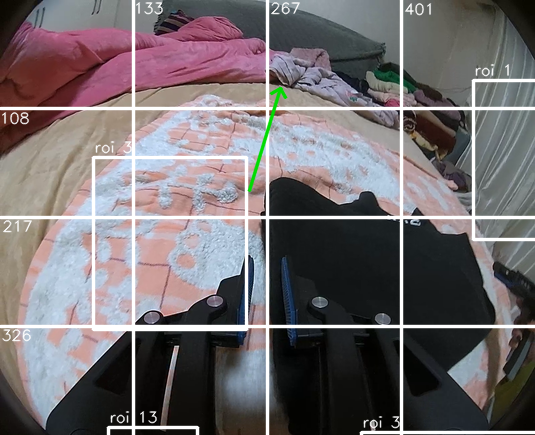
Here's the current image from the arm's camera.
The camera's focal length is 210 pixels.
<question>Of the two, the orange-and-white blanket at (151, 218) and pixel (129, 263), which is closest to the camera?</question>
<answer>It's pixel (129, 263).</answer>
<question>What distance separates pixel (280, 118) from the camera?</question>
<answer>0.423 m from the camera.</answer>
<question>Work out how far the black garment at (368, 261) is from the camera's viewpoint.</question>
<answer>It's about 0.177 m away.</answer>
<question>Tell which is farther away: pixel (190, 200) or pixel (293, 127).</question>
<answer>Pixel (293, 127) is the more distant one.</answer>
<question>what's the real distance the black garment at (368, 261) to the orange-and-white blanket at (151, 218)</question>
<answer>Close to 0.208 m.</answer>
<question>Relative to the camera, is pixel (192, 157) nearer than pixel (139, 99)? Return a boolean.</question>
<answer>True</answer>
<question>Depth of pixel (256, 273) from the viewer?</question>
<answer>Roughly 0.170 m.</answer>
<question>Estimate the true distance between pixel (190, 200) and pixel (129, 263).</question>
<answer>Around 0.083 m, point to point.</answer>
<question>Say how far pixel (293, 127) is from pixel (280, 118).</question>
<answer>My estimate is 0.043 m.</answer>
